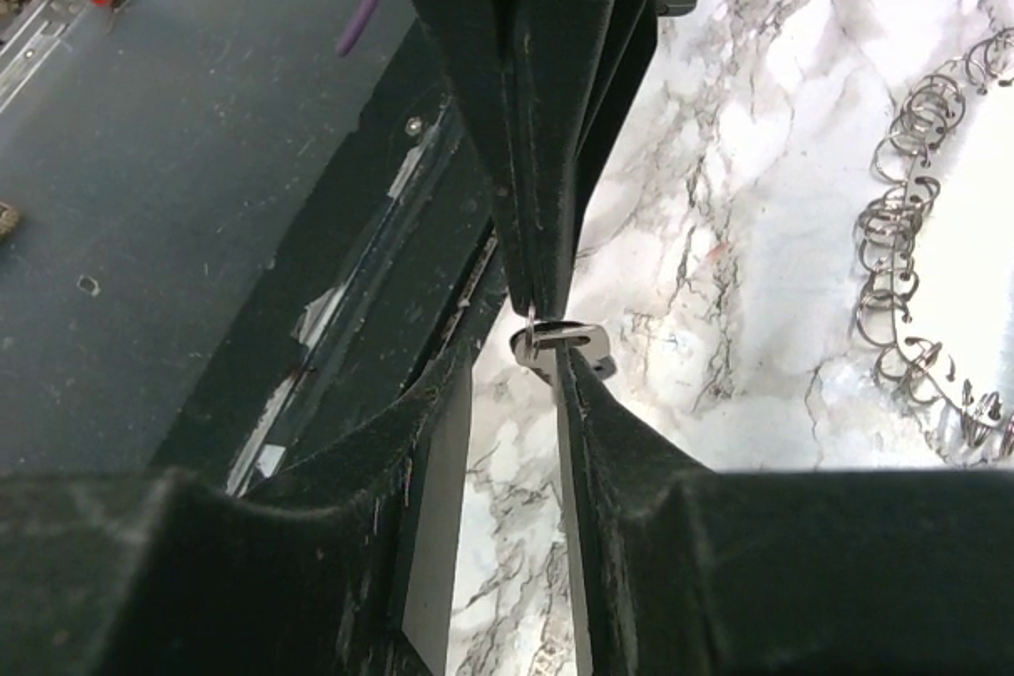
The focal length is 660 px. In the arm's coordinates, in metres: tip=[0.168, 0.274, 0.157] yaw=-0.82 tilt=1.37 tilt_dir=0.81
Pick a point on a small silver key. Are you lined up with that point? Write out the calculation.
Small silver key: at (532, 345)
Where the gripper would land, going straight down: (624, 483)
Error right in the picture ≈ 0.000 m
Error up in the picture ≈ 0.009 m
Picture right, in the arm's axes = (cos(yaw), sin(yaw)) = (cos(-0.82), sin(-0.82)) = (0.682, -0.731)
Picture up, in the arm's axes = (-sin(yaw), cos(yaw)) = (0.731, 0.682)
Move = error right × picture right + error up × picture up = 0.000 × (0.682, -0.731) + 0.009 × (0.731, 0.682) = (0.007, 0.006) m
Goal = tip + move = (0.168, 0.274) + (0.007, 0.006) = (0.175, 0.280) m
Distance to move = √(0.007² + 0.006²) = 0.009 m
Lined up (within 0.02 m)? 0.009 < 0.02, so yes
